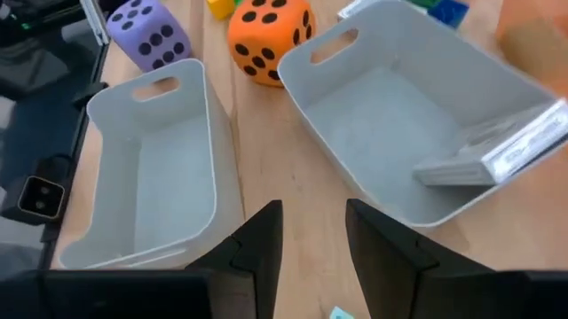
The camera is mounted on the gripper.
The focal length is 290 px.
Does the card box located at (506, 155) lie closer than 8 inches to the tips of the claw? Yes.
